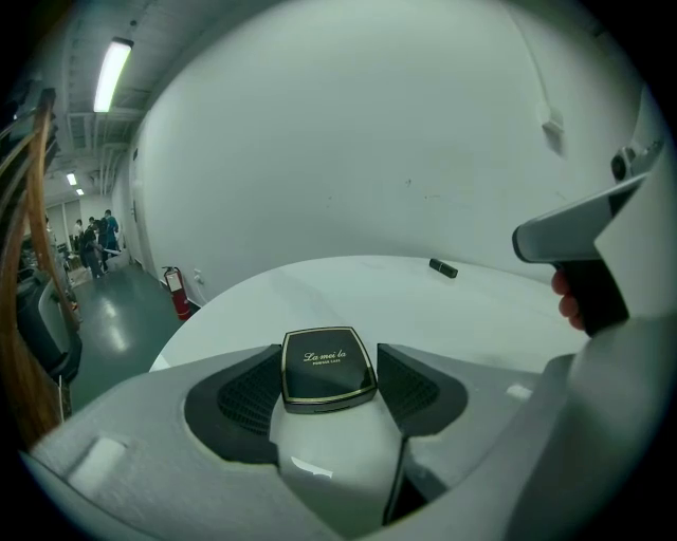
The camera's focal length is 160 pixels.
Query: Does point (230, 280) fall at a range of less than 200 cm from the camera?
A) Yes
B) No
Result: A
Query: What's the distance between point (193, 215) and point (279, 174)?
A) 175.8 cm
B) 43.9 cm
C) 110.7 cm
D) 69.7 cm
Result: D
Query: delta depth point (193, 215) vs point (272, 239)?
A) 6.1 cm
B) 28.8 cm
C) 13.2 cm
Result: C
